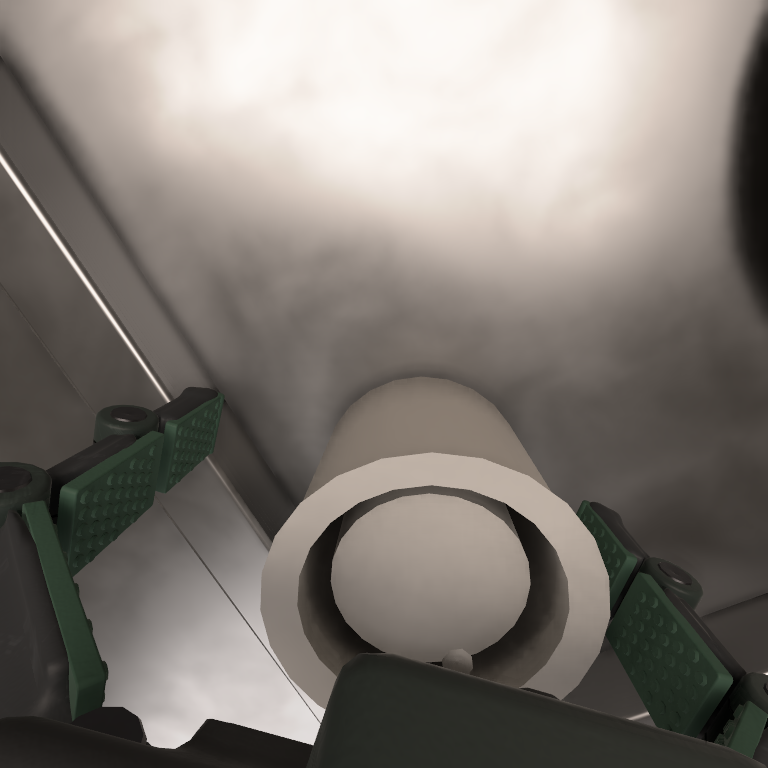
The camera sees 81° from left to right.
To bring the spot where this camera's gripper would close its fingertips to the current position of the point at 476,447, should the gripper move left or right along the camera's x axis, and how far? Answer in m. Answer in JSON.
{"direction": "right", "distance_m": 0.021}

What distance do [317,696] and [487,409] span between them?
0.364 feet

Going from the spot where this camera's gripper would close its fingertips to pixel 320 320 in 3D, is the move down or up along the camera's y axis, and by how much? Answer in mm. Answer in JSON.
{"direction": "up", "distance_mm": 62}

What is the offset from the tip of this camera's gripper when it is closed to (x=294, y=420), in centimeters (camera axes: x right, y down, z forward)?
(-4.7, -1.7, 4.0)

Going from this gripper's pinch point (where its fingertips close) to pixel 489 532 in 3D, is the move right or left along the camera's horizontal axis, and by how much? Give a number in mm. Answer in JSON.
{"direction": "right", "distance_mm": 26}

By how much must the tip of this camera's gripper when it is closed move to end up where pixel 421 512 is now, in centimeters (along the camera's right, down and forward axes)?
(0.6, 0.2, -4.1)

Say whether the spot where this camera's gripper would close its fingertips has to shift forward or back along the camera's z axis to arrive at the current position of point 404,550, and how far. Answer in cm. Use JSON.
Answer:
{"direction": "back", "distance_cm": 3.7}

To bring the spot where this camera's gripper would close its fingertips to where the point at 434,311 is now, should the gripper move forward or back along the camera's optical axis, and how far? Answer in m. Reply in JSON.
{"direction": "forward", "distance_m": 0.023}

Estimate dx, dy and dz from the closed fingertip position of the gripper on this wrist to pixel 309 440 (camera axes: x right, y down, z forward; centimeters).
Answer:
(-4.0, -0.8, 4.2)

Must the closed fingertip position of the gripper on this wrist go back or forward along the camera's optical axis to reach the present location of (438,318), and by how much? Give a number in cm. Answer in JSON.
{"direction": "forward", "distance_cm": 2.4}

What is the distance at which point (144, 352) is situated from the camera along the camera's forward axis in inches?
6.68

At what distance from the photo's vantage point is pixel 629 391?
0.645 ft

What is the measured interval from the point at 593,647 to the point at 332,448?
0.320ft

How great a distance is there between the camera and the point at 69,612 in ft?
0.221

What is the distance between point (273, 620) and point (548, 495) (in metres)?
0.084

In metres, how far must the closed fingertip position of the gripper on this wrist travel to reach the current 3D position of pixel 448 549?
0.043

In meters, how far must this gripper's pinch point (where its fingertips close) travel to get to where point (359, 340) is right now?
0.063

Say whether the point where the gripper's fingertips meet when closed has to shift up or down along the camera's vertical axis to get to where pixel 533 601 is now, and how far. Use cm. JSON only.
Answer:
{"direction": "down", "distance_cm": 3.7}

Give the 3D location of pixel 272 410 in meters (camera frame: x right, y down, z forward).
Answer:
(-0.052, 0.012, 0.208)

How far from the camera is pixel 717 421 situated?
0.650ft
